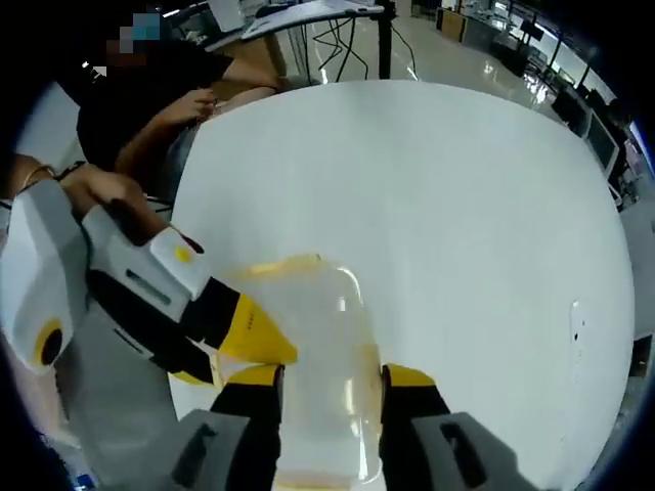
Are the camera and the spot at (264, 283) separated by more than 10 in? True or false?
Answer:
false
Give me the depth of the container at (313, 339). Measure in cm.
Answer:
19.5
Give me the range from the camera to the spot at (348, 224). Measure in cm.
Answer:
22.0
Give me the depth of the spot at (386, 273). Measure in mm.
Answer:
203
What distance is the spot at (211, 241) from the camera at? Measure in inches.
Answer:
9.3
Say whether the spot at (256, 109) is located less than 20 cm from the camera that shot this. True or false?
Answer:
false
